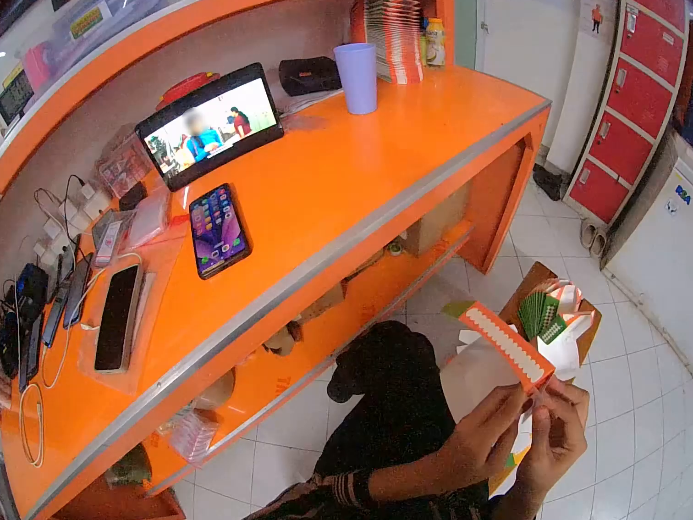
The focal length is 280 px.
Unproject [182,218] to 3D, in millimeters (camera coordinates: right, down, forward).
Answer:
(-268, -70, 400)

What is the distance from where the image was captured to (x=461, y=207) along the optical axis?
3.441ft

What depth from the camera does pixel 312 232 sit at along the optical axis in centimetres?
48.6

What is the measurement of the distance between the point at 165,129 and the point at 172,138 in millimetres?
24

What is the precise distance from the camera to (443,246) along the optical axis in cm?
110.5

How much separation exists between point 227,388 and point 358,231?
0.800m

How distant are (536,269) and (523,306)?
178 mm

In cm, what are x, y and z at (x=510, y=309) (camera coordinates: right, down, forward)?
(44.7, 13.1, 66.5)

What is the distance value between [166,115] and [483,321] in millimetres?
600

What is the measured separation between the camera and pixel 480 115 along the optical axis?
1031mm

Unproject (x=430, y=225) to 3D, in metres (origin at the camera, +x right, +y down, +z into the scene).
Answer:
(0.324, -0.135, 1.053)

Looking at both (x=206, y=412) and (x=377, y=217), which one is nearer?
(x=377, y=217)

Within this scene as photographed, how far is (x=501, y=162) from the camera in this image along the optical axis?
93.0cm

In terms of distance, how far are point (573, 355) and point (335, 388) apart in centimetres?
66.3

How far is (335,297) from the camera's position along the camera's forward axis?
100.1 cm

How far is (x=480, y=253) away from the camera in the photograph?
1.159 metres

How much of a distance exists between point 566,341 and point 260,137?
2.749ft

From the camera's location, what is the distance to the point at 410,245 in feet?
3.555

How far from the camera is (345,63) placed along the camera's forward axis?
43.6cm
